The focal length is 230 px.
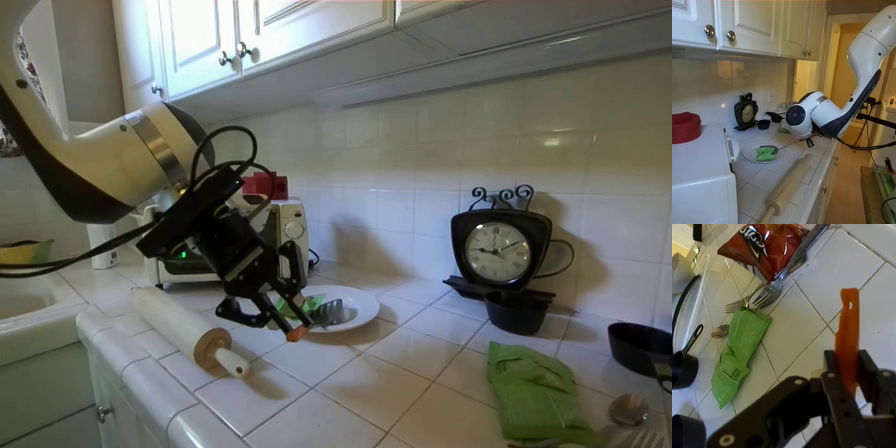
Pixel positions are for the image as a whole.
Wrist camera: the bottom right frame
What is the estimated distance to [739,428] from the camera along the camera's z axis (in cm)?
9.0

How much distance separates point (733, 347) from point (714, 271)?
317 millimetres

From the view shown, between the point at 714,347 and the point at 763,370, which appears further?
the point at 714,347

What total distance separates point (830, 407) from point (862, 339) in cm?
18.6

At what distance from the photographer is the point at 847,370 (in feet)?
0.505

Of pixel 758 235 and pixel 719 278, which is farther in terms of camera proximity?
pixel 719 278

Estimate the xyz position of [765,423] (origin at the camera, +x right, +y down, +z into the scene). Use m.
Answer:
(-0.007, 0.035, 0.092)

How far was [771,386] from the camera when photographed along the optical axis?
356mm

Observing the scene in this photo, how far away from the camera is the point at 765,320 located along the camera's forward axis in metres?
0.393

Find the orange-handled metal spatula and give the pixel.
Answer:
[849, 327]

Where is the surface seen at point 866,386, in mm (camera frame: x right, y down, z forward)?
(52, 32, 140)

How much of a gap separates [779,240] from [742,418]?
350mm

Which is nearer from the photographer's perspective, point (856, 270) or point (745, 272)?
point (856, 270)

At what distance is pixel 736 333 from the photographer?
427 millimetres

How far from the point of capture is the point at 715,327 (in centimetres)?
55.7

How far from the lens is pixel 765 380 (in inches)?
14.60

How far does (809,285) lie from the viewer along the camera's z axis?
0.356 m

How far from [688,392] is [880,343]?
47.4 centimetres
